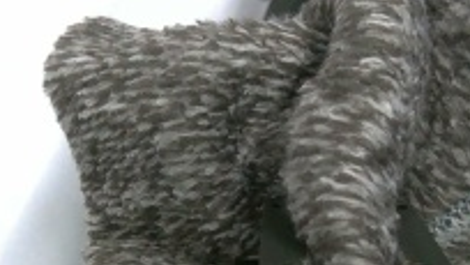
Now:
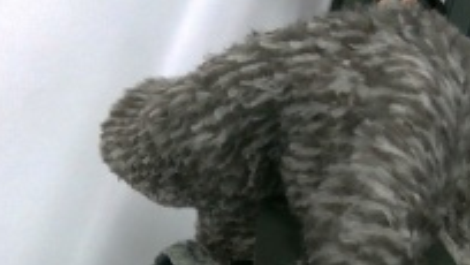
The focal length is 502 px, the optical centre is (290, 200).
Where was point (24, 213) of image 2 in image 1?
out of view
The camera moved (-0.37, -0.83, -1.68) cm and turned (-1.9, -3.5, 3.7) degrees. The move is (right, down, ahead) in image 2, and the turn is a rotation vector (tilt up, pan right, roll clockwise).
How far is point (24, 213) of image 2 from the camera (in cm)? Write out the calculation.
In image 1: out of view, so can't triangulate
Estimated depth ~ 19.3 cm
